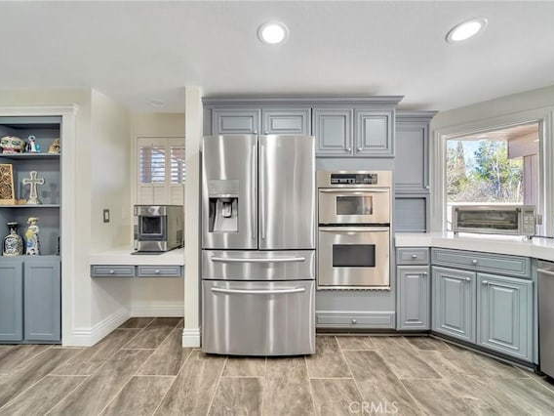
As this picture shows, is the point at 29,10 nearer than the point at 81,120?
Yes

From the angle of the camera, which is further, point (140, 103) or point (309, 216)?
point (140, 103)

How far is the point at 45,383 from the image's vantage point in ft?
6.66

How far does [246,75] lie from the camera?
7.66 ft

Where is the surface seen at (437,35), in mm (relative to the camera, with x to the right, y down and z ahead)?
(1083, -1161, 1820)

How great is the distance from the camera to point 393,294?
271 cm

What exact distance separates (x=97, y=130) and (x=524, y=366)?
14.2 feet

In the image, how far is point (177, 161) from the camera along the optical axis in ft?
11.0

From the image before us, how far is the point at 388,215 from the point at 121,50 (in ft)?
8.71

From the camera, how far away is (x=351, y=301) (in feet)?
8.90

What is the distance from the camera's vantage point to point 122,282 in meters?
3.14

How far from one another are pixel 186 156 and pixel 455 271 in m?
2.75

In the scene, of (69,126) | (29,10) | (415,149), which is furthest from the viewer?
(415,149)

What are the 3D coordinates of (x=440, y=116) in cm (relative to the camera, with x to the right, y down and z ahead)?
(196, -109, 323)

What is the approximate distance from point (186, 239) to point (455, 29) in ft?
8.58

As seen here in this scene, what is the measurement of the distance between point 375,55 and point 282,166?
110 cm

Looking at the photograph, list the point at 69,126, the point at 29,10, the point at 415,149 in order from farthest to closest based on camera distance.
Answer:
1. the point at 415,149
2. the point at 69,126
3. the point at 29,10

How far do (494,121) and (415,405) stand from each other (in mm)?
2880

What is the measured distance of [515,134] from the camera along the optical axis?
2.91m

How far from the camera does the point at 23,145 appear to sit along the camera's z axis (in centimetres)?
274

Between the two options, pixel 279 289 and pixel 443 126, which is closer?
pixel 279 289

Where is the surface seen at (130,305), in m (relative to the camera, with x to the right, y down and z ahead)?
(-1.78, 1.18, 3.30)

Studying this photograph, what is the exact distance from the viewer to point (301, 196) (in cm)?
234
